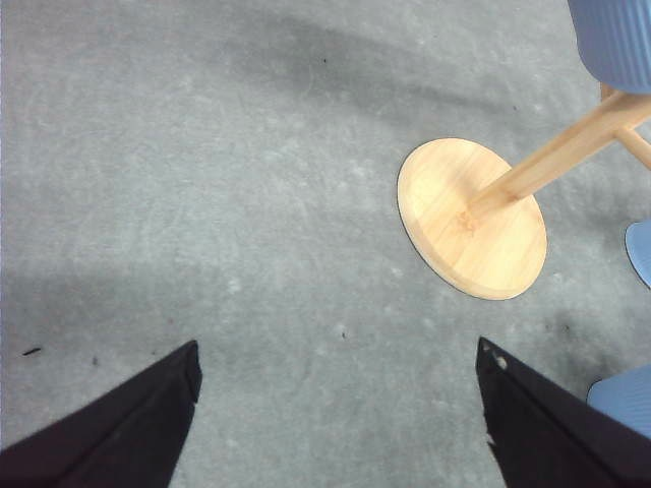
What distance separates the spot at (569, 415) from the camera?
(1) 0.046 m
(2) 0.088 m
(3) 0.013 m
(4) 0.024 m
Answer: 2
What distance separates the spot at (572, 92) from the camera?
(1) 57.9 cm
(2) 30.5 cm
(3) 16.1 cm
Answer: 1
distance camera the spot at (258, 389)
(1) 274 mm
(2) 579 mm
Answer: 1
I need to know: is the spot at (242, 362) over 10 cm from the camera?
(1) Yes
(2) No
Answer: 1
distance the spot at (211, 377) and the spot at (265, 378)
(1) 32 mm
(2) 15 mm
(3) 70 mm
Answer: 1
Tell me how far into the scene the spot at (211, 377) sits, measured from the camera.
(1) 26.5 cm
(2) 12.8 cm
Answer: 1
